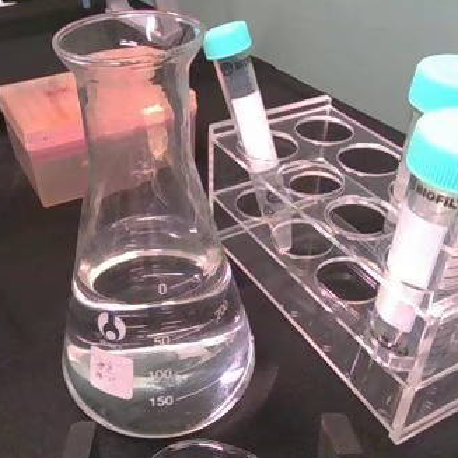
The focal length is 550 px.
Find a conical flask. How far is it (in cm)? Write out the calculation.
Location: (158, 345)
Endpoints: (147, 11), (160, 438)
Size in pixels = sqrt((160 - 147)^2 + (438 - 11)^2) = 427 px
Physical size: about 15.9 cm
Distance from the camera = focal length * physical size / size in pixels = 550 * 15.9 / 427 = 20.5 cm
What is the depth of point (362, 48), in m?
0.777
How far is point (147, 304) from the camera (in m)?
0.194
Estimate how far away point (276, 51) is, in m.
0.942
